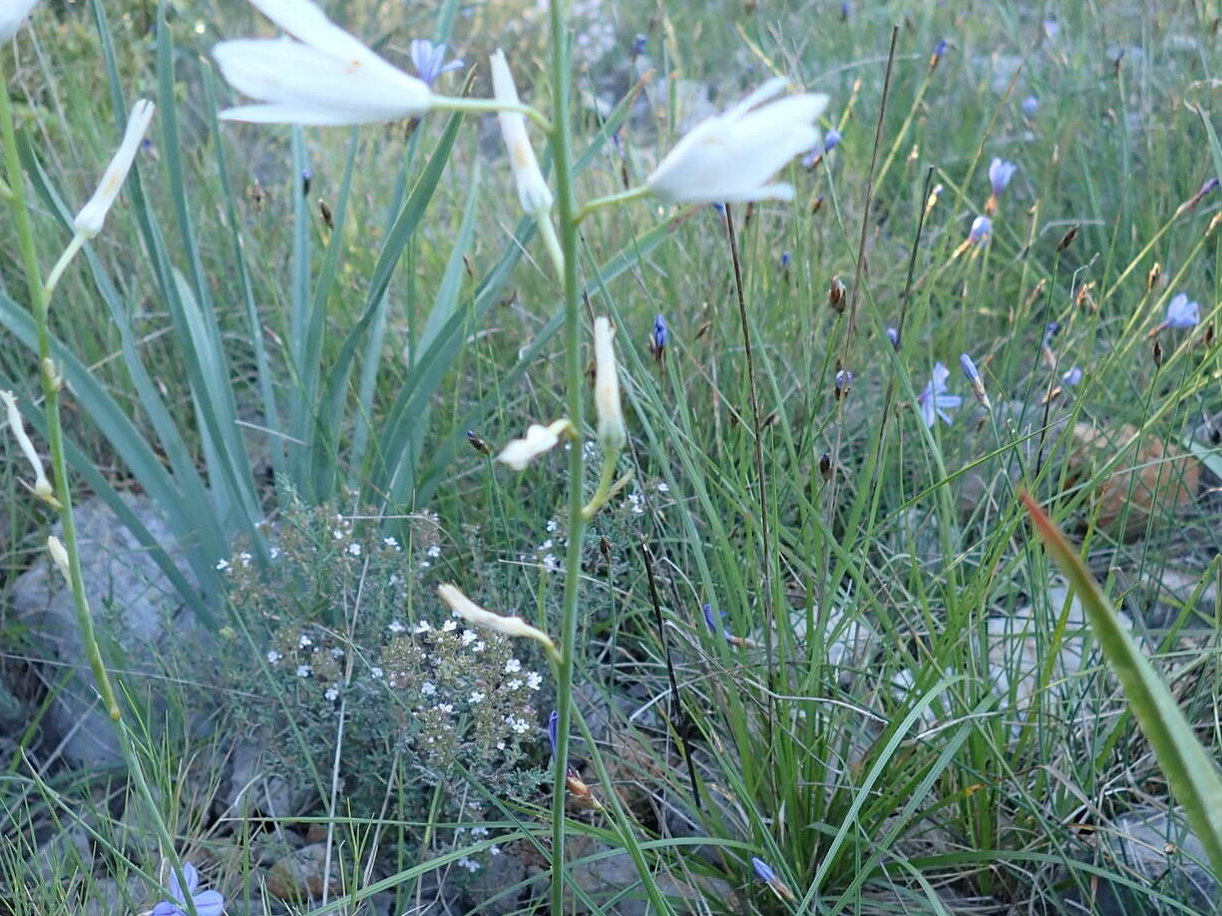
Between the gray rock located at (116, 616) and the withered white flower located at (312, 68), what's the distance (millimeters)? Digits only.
450
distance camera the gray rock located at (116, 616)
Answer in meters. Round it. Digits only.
0.74
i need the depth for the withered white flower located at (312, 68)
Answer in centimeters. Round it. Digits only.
34
